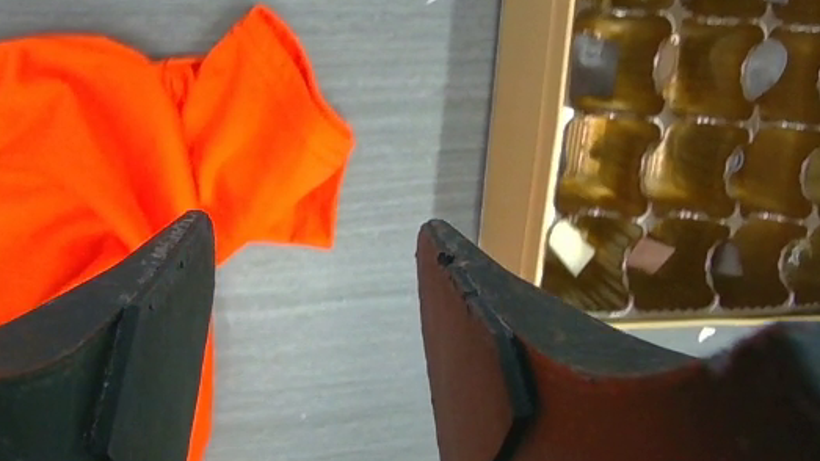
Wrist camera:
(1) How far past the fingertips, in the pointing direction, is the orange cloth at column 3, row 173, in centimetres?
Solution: 8.3
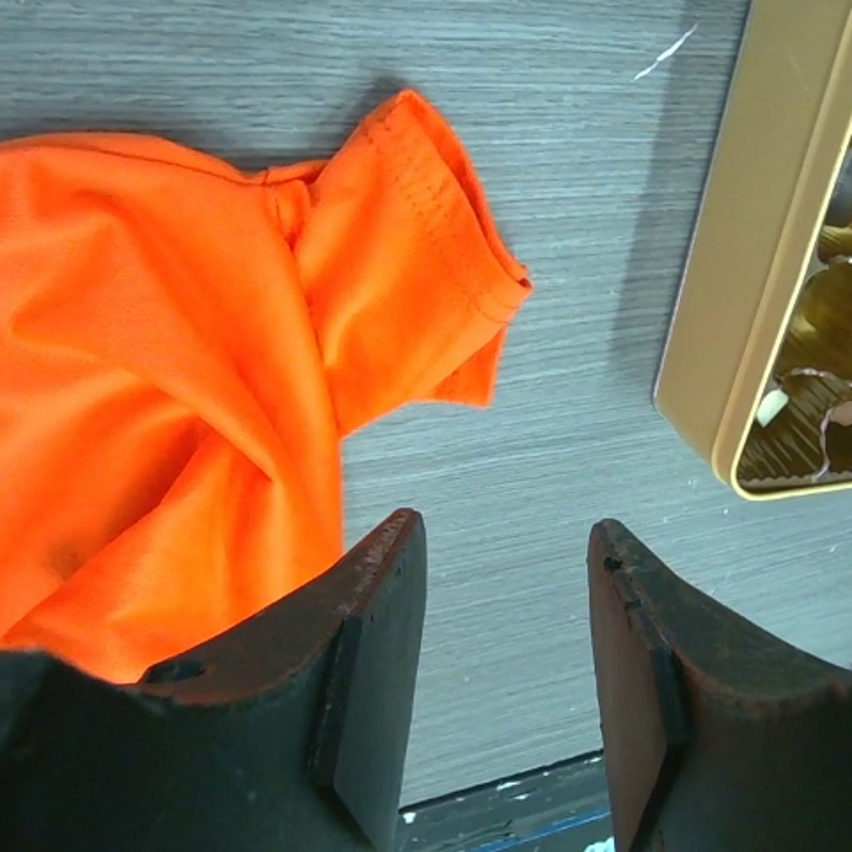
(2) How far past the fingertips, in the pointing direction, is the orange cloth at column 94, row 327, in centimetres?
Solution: 6.7
